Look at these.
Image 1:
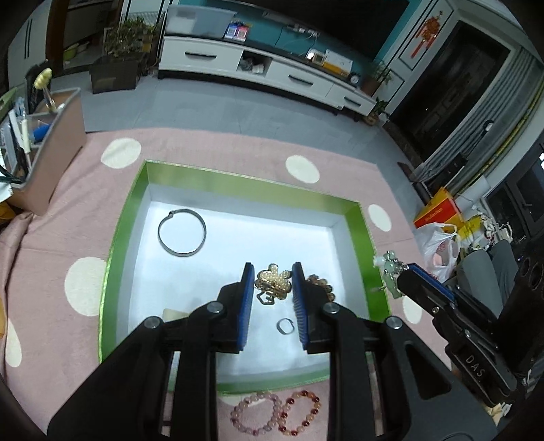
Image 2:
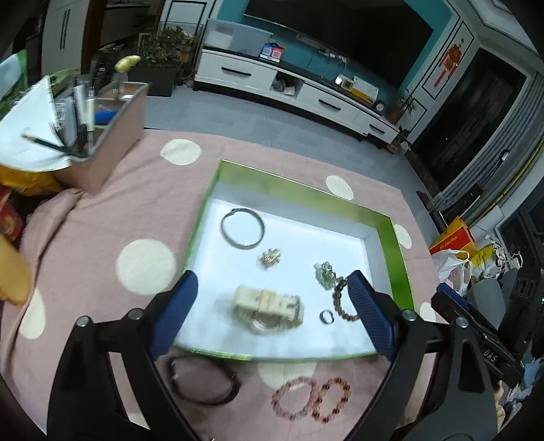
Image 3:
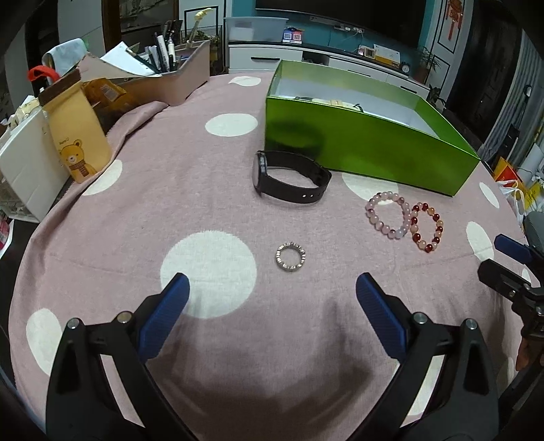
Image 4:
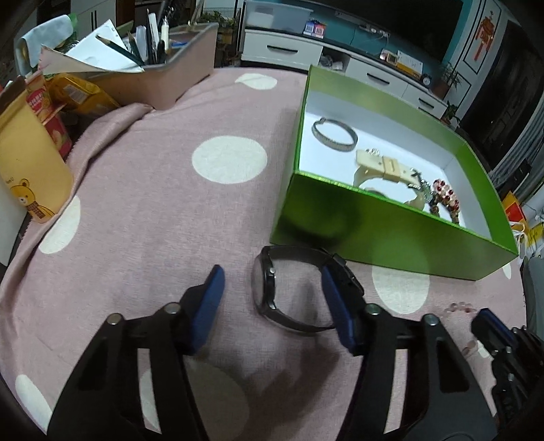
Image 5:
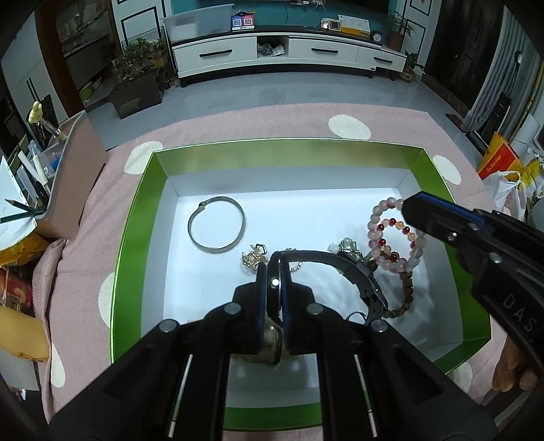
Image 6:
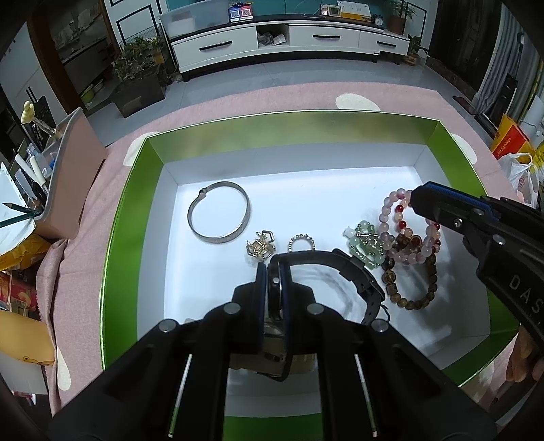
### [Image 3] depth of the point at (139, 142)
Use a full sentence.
Seen from the camera, the point at (139, 142) lies at a depth of 23.3 cm.

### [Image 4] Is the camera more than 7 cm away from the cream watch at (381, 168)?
yes

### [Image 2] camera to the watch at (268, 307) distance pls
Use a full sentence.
From where the picture was taken, the watch at (268, 307) is about 16.9 cm away.

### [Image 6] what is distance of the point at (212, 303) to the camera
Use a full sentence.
The point at (212, 303) has a depth from the camera of 14.9 cm.

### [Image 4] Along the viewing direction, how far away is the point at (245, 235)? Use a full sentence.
The picture puts the point at (245, 235) at a depth of 15.0 cm.

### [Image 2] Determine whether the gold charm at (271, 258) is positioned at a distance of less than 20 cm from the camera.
no

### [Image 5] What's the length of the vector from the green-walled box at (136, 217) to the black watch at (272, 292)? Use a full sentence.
From the green-walled box at (136, 217) to the black watch at (272, 292) it is 11.6 cm.

